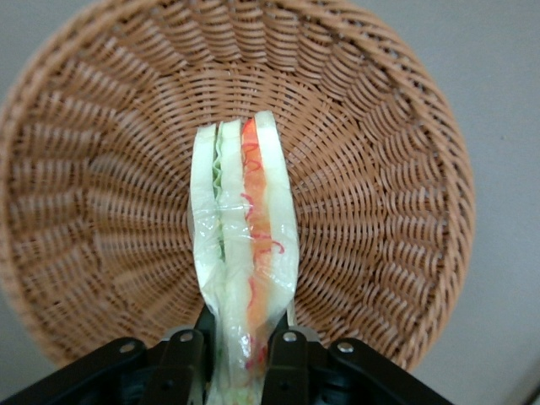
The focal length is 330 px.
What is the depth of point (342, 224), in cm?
23.2
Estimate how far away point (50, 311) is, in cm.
21.8
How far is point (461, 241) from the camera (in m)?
0.19
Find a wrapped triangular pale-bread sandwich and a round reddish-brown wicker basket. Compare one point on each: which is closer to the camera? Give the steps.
Wrapped triangular pale-bread sandwich: pixel (243, 254), depth ≈ 14.6 cm
Round reddish-brown wicker basket: pixel (380, 169), depth ≈ 22.7 cm
Comparison: 14.6 < 22.7
Closer to the camera: wrapped triangular pale-bread sandwich
